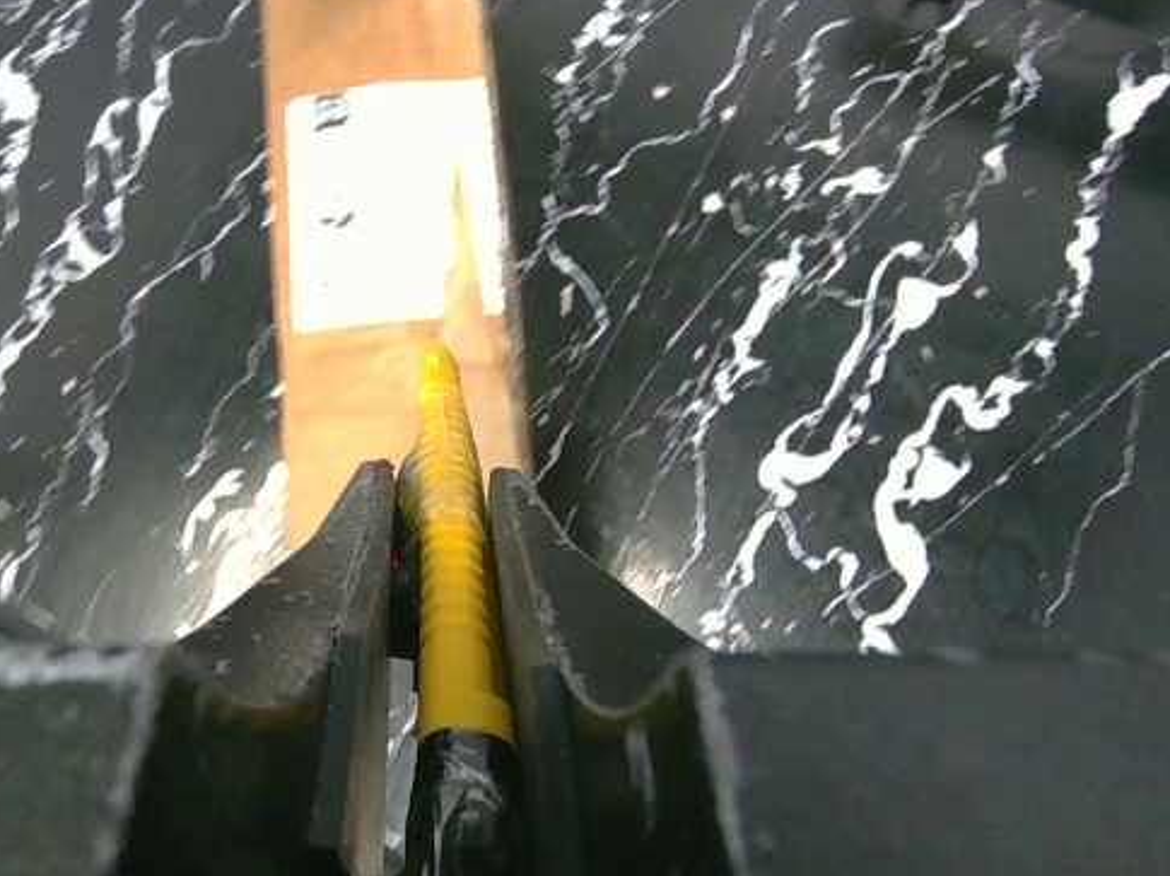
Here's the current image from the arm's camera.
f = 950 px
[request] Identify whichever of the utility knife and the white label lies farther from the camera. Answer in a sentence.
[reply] Looking at the utility knife and the white label, the one further back is the white label.
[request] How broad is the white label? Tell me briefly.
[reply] For the white label, the width is 66 mm.
